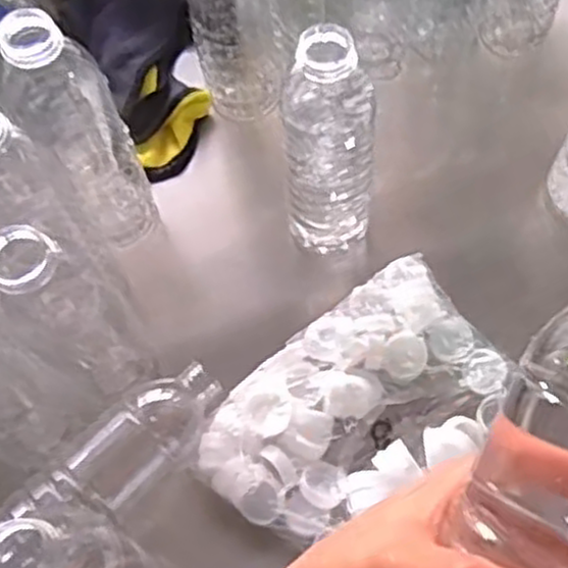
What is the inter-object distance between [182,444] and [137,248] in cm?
16.7

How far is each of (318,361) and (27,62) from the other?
0.855 feet

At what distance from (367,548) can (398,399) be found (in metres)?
0.274

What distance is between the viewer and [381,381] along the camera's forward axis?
0.541 m

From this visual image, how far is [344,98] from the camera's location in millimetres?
465

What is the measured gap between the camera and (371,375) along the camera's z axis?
538 mm

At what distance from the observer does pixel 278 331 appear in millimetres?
665

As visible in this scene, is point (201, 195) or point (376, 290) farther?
point (201, 195)

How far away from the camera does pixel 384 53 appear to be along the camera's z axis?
677mm

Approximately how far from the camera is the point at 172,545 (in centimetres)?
52.8

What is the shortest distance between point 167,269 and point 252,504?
20.9cm

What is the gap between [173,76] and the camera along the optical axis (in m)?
0.672

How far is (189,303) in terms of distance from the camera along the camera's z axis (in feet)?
2.069

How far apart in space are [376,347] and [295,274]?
0.515 feet

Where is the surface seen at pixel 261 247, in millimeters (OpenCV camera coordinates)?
(-18, -31, 668)

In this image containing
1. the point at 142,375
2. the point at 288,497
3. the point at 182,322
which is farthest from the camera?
the point at 182,322

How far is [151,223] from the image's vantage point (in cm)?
61.7

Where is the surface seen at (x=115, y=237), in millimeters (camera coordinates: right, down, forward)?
(-126, -35, 600)

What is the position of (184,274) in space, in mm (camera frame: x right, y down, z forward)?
(-79, -7, 633)

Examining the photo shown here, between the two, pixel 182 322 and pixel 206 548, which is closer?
pixel 206 548

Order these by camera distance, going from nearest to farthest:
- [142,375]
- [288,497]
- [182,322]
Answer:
[288,497] < [142,375] < [182,322]

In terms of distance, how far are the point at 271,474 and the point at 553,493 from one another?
0.258m

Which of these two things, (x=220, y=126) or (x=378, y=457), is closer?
(x=378, y=457)
